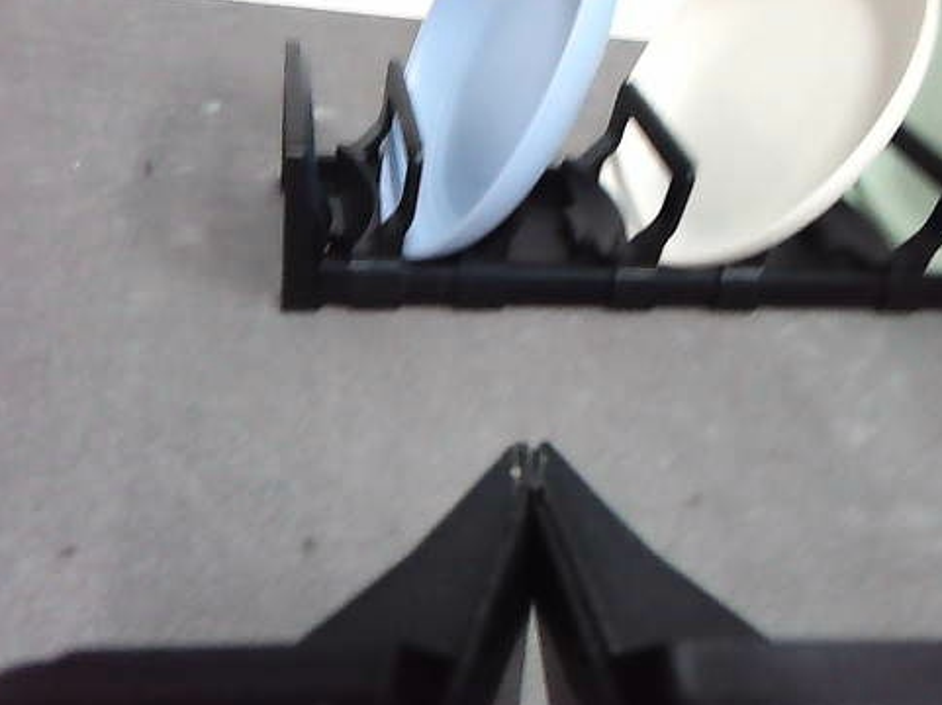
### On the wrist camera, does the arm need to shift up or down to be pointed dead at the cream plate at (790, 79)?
up

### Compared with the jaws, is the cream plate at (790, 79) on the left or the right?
right

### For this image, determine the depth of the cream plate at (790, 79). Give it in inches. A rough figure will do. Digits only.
18

